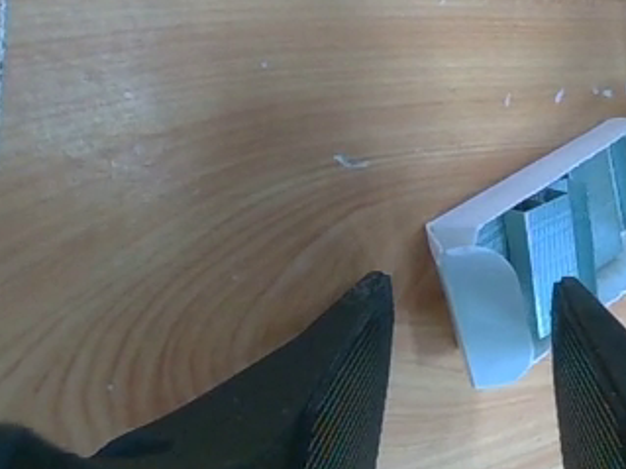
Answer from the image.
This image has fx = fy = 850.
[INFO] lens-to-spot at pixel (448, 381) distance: 0.167 metres
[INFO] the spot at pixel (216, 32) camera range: 0.129 metres
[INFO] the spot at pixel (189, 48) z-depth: 0.128 metres
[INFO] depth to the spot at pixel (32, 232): 0.122 metres
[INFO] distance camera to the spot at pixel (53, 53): 0.119 metres
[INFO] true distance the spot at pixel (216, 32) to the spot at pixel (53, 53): 0.023 metres
